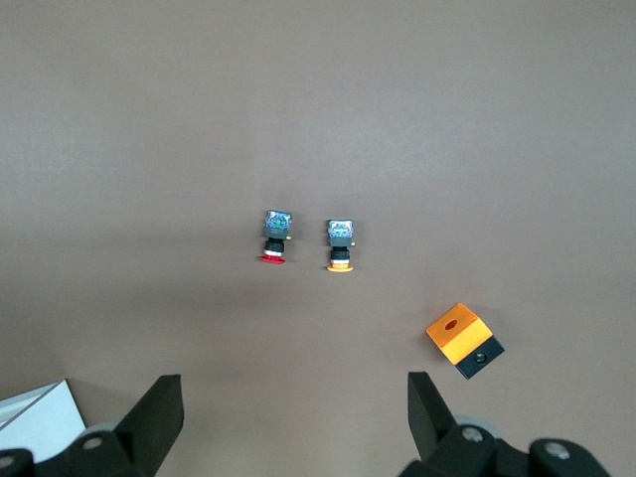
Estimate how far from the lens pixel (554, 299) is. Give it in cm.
62.0 cm.
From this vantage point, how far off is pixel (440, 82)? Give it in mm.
567 mm.
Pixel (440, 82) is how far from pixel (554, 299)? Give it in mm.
390 mm.
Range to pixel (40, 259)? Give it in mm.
590 mm.
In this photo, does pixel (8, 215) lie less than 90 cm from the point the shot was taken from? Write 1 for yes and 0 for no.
1
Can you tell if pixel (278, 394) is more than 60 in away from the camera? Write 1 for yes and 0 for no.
0
